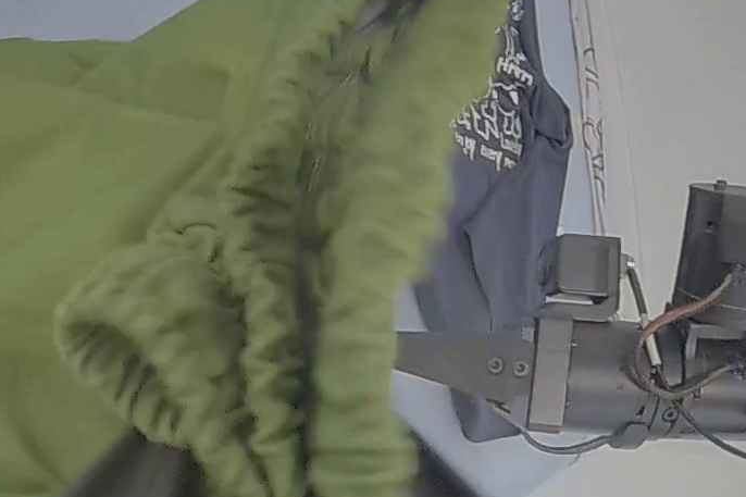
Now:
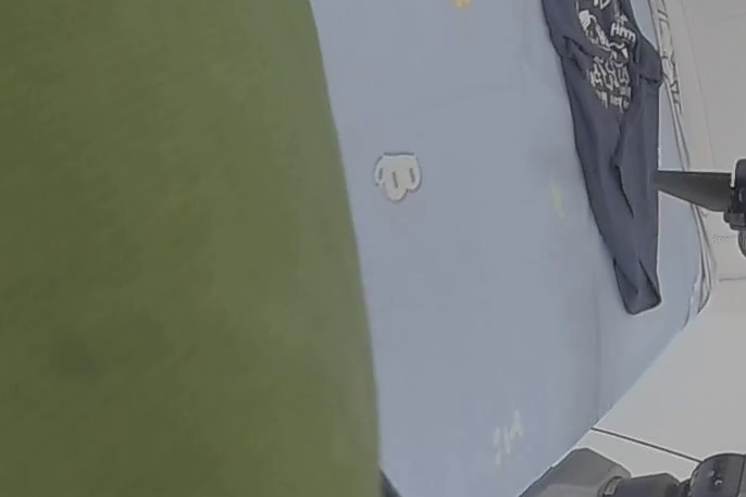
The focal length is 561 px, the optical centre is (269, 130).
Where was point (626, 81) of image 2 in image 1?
[516, 134]
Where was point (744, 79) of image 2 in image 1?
[686, 159]
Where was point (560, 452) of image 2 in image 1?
out of view
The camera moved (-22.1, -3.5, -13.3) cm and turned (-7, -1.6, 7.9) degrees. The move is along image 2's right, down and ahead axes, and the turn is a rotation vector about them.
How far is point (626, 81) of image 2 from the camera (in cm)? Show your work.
In image 1: (516, 134)
Lens distortion: too large to triangulate
Estimated depth ~ 69.6 cm
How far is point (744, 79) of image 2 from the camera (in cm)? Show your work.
In image 1: (686, 159)
Lens distortion: too large to triangulate
Estimated depth ~ 78.0 cm
